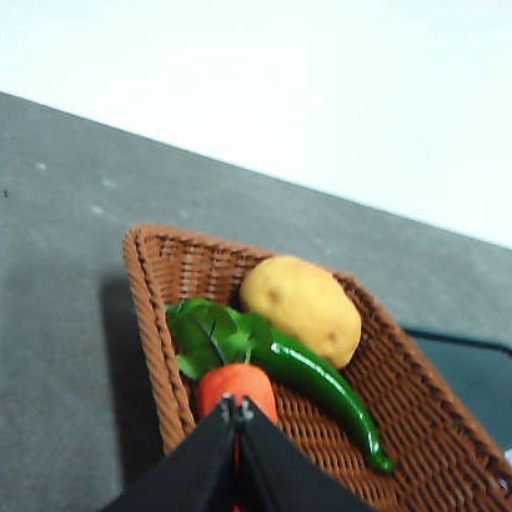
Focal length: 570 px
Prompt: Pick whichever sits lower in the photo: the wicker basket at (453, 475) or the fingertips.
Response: the wicker basket at (453, 475)

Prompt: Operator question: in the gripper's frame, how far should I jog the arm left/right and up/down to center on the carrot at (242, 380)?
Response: right: 3 mm and down: 69 mm

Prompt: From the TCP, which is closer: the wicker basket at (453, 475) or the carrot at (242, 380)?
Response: the carrot

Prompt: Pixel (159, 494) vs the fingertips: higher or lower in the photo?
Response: lower

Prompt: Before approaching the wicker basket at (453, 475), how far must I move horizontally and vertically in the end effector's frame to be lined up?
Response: right: 121 mm and down: 130 mm

